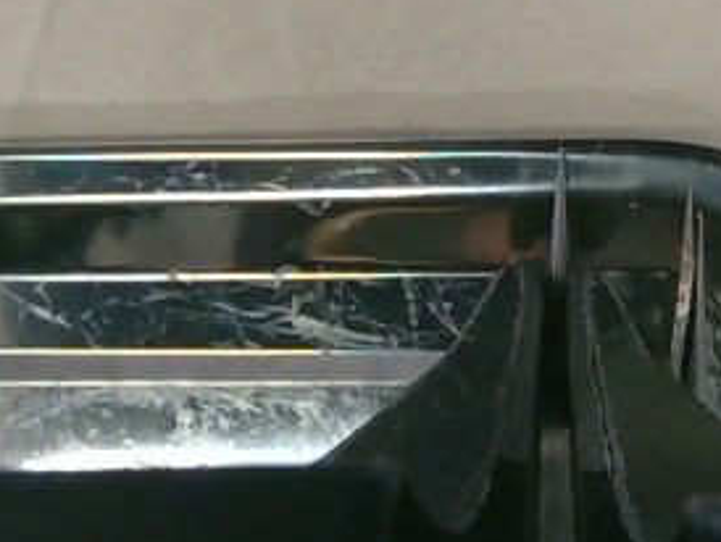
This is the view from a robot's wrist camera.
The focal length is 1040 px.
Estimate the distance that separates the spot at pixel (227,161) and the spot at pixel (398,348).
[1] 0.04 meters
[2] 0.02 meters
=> 1
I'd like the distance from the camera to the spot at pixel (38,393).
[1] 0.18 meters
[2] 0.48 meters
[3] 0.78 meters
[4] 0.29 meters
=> 1
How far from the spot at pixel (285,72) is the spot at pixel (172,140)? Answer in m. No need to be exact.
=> 0.02 meters
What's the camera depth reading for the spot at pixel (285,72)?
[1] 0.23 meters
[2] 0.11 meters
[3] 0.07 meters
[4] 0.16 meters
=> 4
